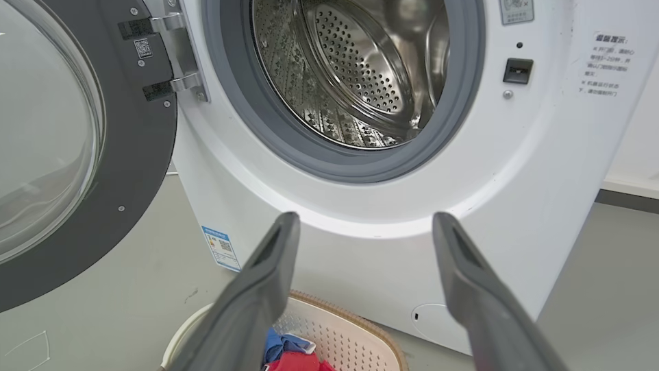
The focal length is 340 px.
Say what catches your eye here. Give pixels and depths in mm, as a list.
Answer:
- door (143, 132): 462 mm
- machine (540, 164): 317 mm
- steel drum (348, 49): 764 mm

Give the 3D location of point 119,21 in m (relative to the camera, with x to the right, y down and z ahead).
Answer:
(-0.237, -0.185, 0.409)

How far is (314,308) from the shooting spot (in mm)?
519

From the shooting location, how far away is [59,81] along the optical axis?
382 millimetres

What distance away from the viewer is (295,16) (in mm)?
748

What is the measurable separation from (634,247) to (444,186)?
0.684 metres

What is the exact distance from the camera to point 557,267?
1.203ft

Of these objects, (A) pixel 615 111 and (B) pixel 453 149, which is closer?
(A) pixel 615 111

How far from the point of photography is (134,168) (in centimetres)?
46.7

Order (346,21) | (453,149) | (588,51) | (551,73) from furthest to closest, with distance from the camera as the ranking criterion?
(346,21), (453,149), (551,73), (588,51)

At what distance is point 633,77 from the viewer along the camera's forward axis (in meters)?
0.248

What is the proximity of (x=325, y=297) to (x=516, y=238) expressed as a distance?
368 millimetres

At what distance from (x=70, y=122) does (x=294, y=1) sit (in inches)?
19.96

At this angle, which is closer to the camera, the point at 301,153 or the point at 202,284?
the point at 301,153

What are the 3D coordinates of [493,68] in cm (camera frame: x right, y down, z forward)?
(15.5, -11.1, 31.4)

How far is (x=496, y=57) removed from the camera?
0.308 m

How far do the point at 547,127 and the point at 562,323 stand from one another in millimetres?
500

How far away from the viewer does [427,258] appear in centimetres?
45.5
